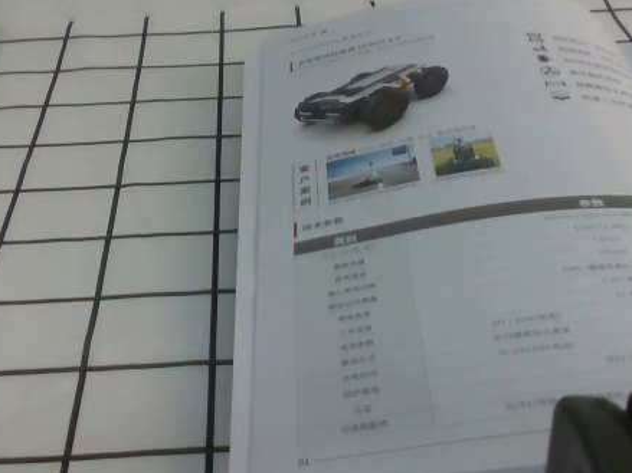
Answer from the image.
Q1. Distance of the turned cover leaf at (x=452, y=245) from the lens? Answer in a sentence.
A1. Along the camera's viewing axis, the turned cover leaf at (x=452, y=245) is 0.336m out.

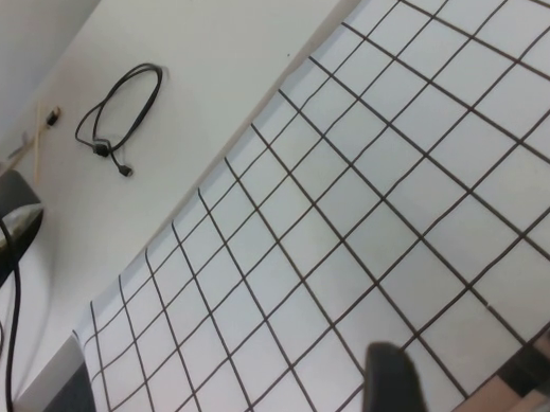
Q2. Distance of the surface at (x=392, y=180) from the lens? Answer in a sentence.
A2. Along the camera's viewing axis, the surface at (x=392, y=180) is 0.440m out.

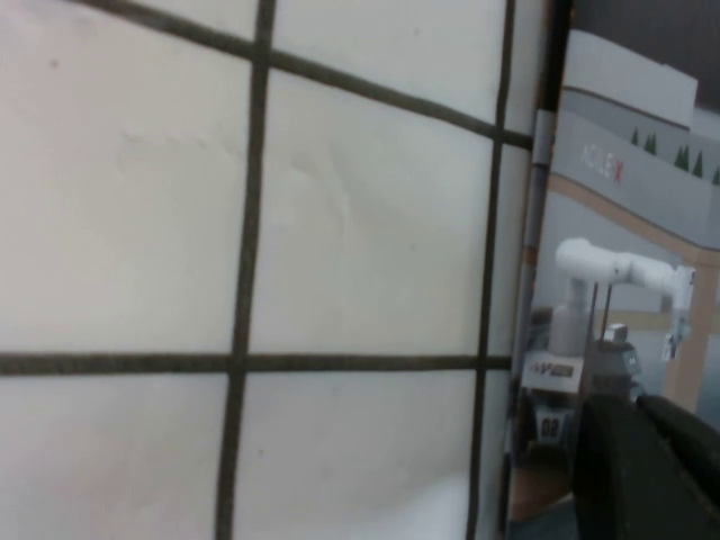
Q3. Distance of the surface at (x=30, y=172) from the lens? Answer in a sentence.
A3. Along the camera's viewing axis, the surface at (x=30, y=172) is 0.117m out.

